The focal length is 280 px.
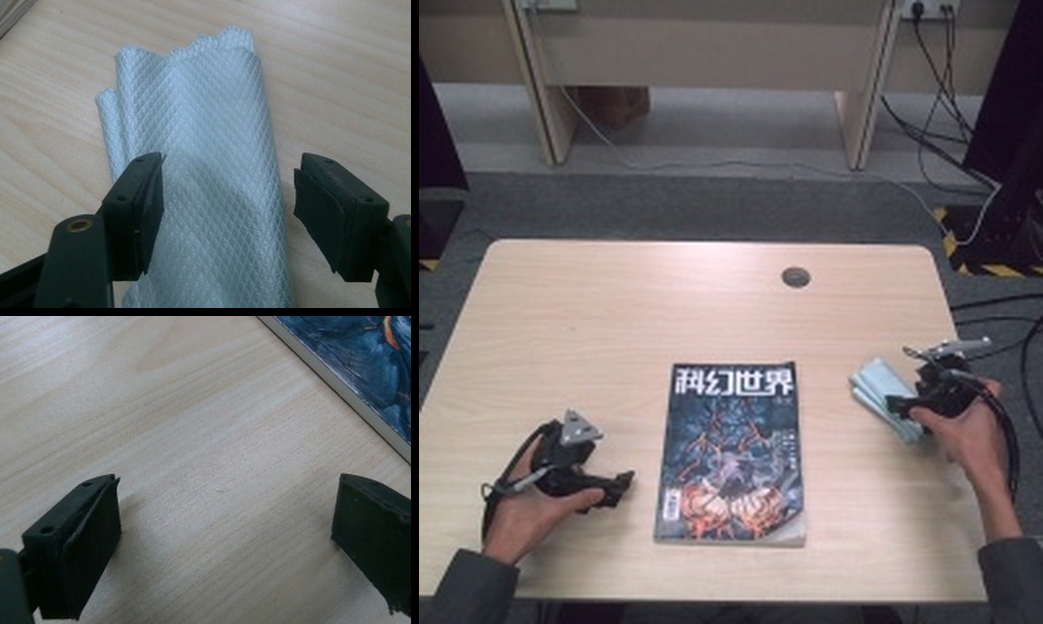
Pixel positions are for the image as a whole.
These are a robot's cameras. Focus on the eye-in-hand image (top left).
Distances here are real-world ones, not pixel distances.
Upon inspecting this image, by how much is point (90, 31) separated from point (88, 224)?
127 millimetres

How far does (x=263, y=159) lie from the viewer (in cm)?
10.9

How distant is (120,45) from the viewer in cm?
15.0

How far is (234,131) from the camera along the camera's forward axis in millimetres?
105

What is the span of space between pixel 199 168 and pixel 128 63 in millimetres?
63

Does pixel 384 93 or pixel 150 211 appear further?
pixel 384 93

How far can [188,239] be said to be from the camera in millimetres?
92

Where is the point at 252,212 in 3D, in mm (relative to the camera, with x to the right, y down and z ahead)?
(15, 19, 90)

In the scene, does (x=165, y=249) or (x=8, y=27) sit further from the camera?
(x=8, y=27)

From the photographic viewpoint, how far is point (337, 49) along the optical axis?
5.63 inches

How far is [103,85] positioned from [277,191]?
0.10 metres

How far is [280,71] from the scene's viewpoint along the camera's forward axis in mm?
140

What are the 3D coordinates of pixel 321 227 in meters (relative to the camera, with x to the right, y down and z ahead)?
(0.033, 0.021, 0.080)

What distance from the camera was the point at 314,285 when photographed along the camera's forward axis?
107 millimetres

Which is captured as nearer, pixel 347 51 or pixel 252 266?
pixel 252 266

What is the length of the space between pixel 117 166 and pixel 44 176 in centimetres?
3.5

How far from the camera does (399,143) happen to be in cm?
12.5
